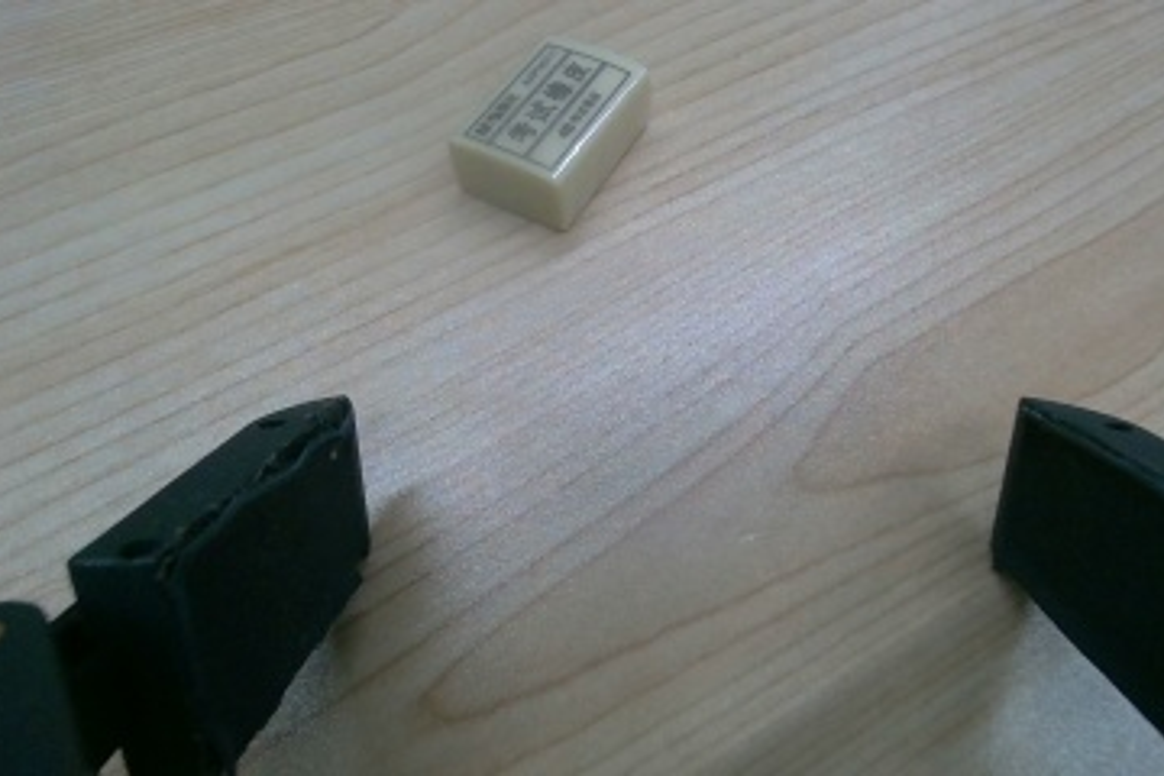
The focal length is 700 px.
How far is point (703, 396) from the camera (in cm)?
11.0
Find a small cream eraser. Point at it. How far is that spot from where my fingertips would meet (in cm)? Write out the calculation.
Where the fingertips would meet: at (671, 435), depth ≈ 11.4 cm
Small cream eraser: at (538, 153), depth ≈ 11.5 cm
Ahead = object depth − fingertip depth = 11.5 − 11.4 = 0.1 cm
Right of the fingertips ≈ -2.2 cm
Down from the fingertips ≈ -4.6 cm
Straight-line distance = √(ahead² + right² + down²) = √(0.1² + (-2.2)² + (-4.6)²) = 5.1 cm
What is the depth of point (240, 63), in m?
0.145
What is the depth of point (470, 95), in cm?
14.0
